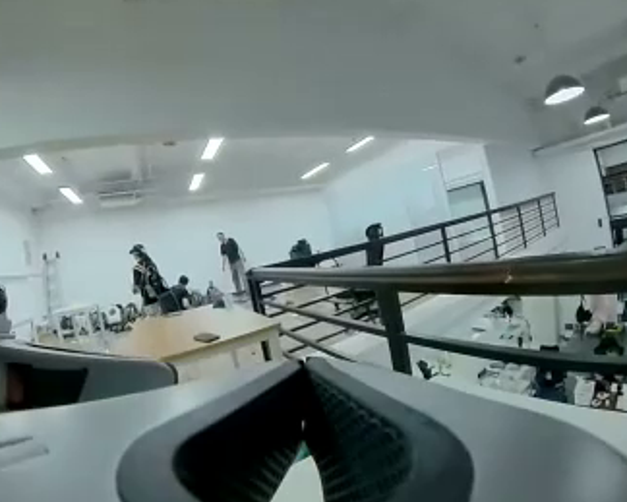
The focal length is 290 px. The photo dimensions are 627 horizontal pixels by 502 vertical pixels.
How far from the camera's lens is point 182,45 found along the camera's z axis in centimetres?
195.1

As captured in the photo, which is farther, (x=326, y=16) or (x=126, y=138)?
(x=326, y=16)

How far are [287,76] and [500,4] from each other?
276.5cm

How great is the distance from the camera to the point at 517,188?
511.3cm

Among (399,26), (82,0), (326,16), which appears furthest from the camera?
(399,26)

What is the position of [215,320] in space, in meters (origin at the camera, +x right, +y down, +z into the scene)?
(-0.628, 0.458, 1.833)

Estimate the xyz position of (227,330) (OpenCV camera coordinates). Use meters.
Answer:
(-0.465, 0.436, 1.545)

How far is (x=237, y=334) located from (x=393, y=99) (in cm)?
308.0

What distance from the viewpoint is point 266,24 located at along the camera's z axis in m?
2.264

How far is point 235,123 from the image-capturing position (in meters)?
2.286

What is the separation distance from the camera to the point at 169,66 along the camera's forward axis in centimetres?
193.3

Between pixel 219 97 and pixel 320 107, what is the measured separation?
997 millimetres

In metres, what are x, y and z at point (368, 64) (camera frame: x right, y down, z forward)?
(0.635, -2.088, 2.885)

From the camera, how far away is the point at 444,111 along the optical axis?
359.9 centimetres

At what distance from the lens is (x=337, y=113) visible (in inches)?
109.01

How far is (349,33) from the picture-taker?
2.710 metres

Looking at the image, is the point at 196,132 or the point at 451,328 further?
the point at 451,328

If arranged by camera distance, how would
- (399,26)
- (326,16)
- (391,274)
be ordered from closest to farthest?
(391,274)
(326,16)
(399,26)

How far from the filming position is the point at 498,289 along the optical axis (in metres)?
0.609

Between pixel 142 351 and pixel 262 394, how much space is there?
5.213 ft

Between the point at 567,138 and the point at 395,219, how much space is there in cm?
447.2

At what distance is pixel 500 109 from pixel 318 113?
152.65 inches
